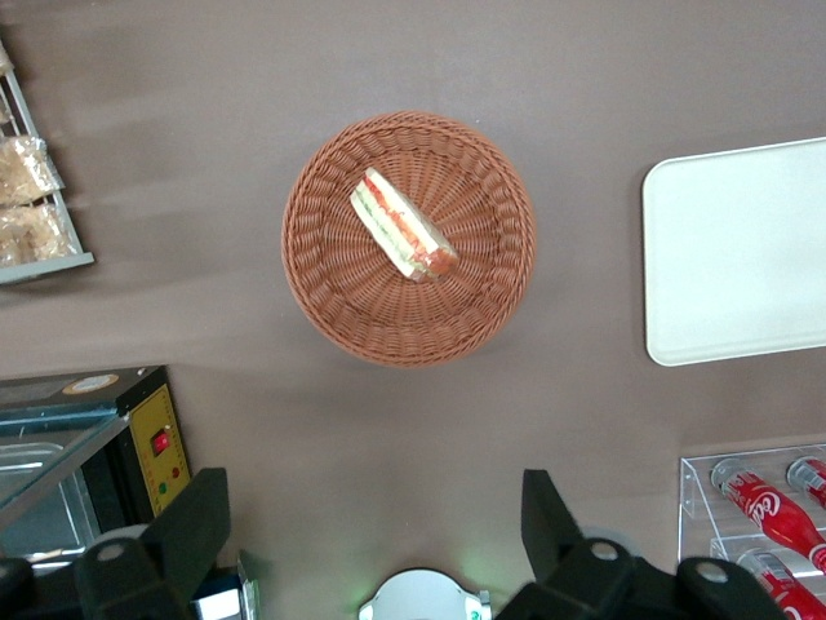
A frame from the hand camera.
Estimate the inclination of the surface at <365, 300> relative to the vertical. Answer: about 88°
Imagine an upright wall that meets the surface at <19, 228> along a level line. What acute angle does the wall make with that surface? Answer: about 67°
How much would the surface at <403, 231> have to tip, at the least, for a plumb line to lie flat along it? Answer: about 49°
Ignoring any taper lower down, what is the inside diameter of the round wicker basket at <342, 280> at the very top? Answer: about 11 in
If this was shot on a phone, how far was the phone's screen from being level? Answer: about 14°
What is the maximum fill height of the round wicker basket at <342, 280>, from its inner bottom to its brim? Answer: about 2 in
